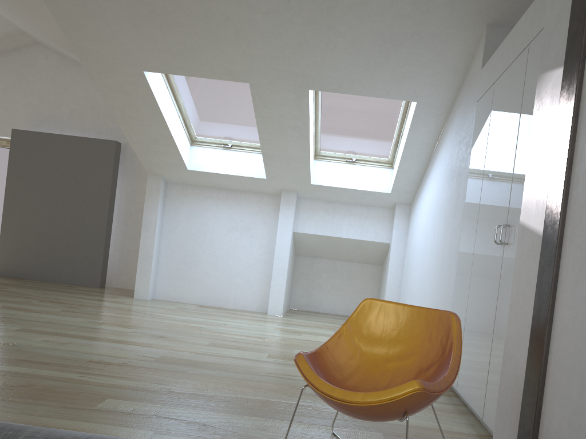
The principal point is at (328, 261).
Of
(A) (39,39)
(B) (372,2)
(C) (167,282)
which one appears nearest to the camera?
(B) (372,2)

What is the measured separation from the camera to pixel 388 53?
438 centimetres

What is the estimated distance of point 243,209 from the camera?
709 cm

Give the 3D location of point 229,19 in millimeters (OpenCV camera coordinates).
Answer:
(-820, -2019, 4234)

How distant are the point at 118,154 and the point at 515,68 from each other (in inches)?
253

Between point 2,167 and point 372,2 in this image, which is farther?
point 2,167

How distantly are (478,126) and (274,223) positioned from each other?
3.78 m

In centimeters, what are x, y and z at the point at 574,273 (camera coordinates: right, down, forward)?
(82, 4, 168)

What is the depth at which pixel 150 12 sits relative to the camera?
4.27m

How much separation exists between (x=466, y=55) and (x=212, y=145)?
11.8ft

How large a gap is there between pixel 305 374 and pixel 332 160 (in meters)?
4.89

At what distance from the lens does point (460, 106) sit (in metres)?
4.59

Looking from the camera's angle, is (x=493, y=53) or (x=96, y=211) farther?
(x=96, y=211)

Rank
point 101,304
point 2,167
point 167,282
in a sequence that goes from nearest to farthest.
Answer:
point 101,304 < point 167,282 < point 2,167

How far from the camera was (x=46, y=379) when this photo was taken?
295 centimetres

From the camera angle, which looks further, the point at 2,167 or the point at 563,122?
the point at 2,167

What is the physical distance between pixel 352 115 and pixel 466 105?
1.77 metres

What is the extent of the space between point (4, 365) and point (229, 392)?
1.40m

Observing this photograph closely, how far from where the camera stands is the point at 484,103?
3.74 meters

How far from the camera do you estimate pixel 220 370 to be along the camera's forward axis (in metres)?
3.64

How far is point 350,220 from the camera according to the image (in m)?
7.06

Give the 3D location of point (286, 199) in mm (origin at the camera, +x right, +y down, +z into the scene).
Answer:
(-560, -849, 6906)

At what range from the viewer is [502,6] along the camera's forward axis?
380 cm
